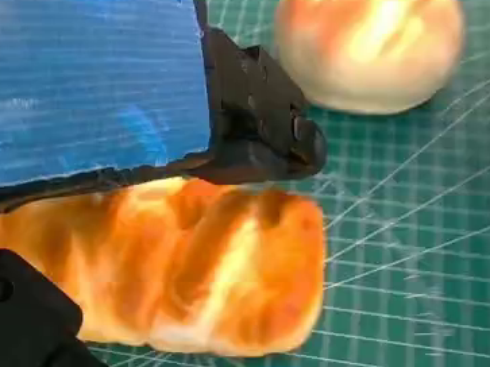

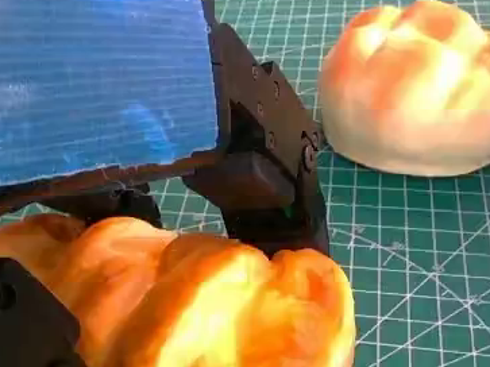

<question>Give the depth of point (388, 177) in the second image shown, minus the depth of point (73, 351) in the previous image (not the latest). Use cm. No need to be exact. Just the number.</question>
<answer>13</answer>
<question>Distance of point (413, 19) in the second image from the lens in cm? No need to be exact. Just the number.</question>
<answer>20</answer>
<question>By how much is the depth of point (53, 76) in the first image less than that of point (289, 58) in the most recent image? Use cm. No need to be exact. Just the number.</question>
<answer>21</answer>
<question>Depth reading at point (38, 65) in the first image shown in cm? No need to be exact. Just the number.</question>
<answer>6</answer>
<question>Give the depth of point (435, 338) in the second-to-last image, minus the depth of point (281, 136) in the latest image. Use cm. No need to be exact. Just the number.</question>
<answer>6</answer>
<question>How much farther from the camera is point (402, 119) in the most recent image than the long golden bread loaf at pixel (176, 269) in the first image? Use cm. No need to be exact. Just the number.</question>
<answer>4</answer>
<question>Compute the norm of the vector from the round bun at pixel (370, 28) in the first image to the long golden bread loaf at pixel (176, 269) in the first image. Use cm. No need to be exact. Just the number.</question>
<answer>12</answer>
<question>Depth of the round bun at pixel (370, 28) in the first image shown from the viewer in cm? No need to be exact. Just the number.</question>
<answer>21</answer>
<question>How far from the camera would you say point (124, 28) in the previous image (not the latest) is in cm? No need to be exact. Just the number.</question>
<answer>7</answer>
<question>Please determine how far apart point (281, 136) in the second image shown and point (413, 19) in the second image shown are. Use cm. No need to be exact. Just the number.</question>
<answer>11</answer>
